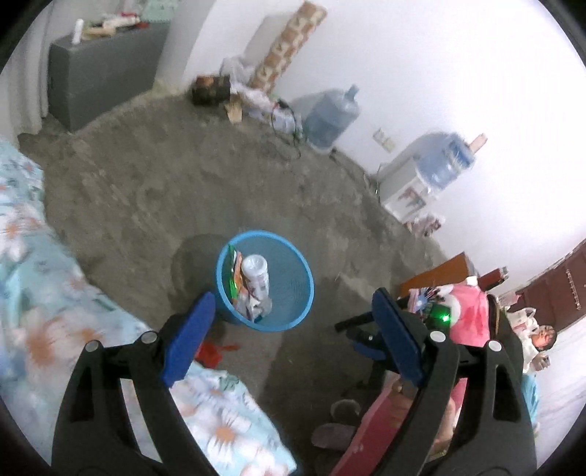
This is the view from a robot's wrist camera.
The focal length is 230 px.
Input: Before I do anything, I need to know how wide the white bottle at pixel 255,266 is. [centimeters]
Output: My estimate is 5.7 centimeters.
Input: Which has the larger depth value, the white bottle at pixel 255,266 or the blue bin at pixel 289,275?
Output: The blue bin is farther.
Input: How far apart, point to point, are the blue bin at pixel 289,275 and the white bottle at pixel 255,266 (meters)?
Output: My estimate is 0.129 meters.
